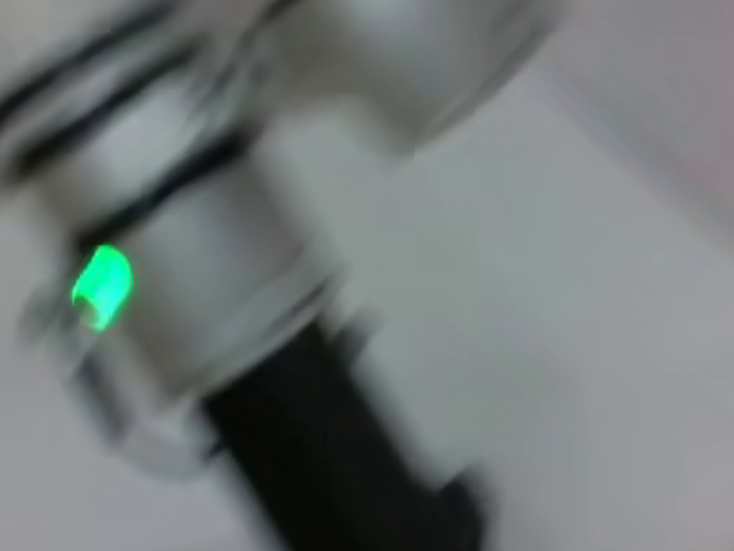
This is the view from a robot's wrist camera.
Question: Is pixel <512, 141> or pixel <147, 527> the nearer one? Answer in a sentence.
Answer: Between pixel <512, 141> and pixel <147, 527>, the one more in the foreground is pixel <147, 527>.

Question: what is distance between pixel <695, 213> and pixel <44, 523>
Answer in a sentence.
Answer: A string stretched from pixel <695, 213> to pixel <44, 523> would measure 15.2 in.

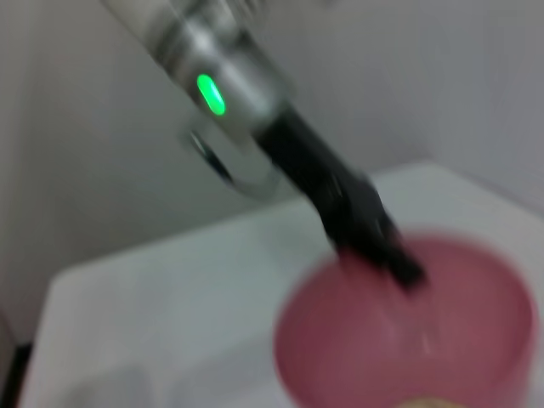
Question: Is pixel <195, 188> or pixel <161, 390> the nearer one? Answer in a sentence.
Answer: Between pixel <195, 188> and pixel <161, 390>, the one more in the foreground is pixel <161, 390>.

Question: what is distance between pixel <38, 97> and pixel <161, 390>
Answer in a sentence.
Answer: A string stretched from pixel <38, 97> to pixel <161, 390> would measure 27.2 in.

